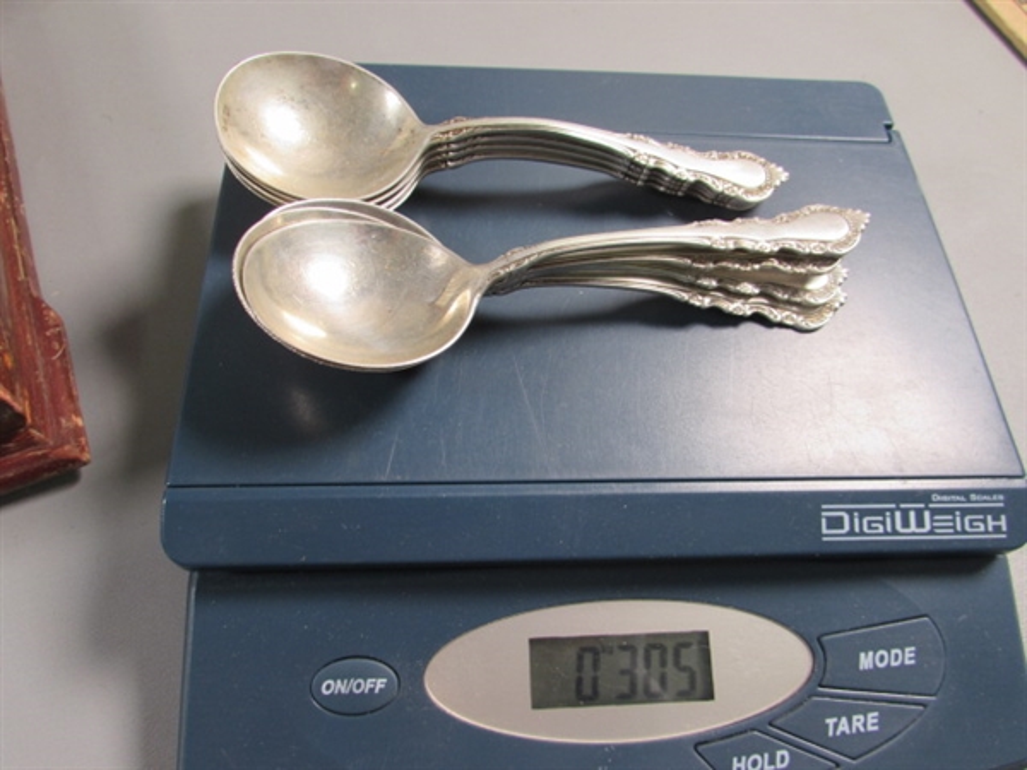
Okay, and how long is the digital number display? Roughly is fine. Write numbers in words.
=> four centimetres
Okay, and how long is the oval button panel at pixel <617, 669>? Roughly is fine. Write numbers in words.
=> eight centimetres
Okay, and how long is the silver spoon at pixel <444, 290>? Roughly is fine. Write numbers in words.
=> thirteen centimetres
Okay, and how long is the tare button at pixel <848, 724>? Roughly is fine. Write numbers in words.
=> three centimetres
Okay, and how long is the ornate spoon handle at pixel <699, 247>? Roughly is fine. Write numbers in words.
=> eight centimetres
